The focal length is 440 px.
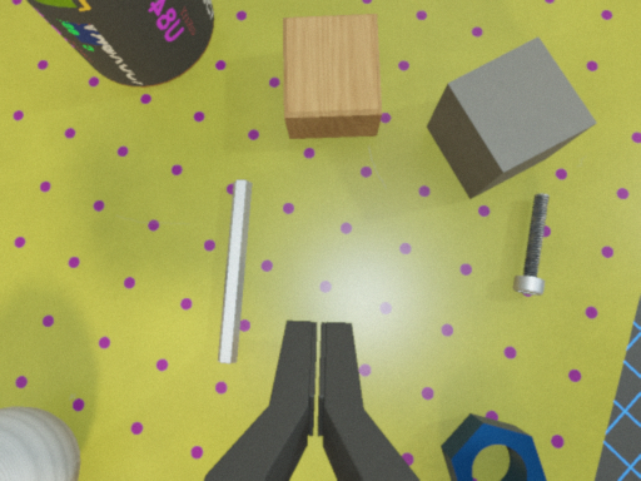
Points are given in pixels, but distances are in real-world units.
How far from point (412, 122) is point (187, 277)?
10.1 centimetres

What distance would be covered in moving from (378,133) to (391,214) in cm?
3.1

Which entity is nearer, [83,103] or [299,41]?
[299,41]

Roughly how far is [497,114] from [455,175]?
0.033 metres

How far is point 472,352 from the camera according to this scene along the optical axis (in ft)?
0.492

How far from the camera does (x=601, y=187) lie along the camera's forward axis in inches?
6.21

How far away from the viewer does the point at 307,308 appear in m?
0.154

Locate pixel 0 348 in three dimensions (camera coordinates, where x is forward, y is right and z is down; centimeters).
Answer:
(15.5, -11.4, 3.8)

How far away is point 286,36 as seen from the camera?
0.148 metres

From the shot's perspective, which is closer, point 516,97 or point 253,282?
point 516,97

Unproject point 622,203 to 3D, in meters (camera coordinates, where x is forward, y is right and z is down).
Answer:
(0.156, 0.108, -0.013)

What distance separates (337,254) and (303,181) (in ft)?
0.099

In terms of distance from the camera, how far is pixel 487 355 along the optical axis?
15.0 centimetres

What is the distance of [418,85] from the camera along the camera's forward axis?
0.166 m

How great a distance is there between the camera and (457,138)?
0.472 feet

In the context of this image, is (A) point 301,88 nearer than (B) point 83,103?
Yes

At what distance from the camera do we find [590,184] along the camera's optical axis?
158 millimetres
